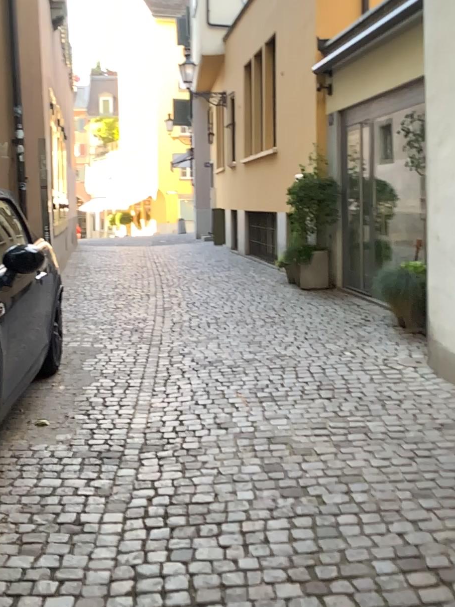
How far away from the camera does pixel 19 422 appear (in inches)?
181

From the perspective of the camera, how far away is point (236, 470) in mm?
3857

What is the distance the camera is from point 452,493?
3.48m

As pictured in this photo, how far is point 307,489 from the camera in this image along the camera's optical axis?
3.59m

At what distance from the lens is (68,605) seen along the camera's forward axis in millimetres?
2674

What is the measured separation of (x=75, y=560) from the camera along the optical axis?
9.81 feet

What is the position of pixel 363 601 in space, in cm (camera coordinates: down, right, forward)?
(94, 43, 262)

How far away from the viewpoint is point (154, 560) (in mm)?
2983

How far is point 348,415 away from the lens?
4.68m

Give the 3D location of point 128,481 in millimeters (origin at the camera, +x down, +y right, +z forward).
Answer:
(825, -462, 3756)

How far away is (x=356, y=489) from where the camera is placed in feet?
11.7
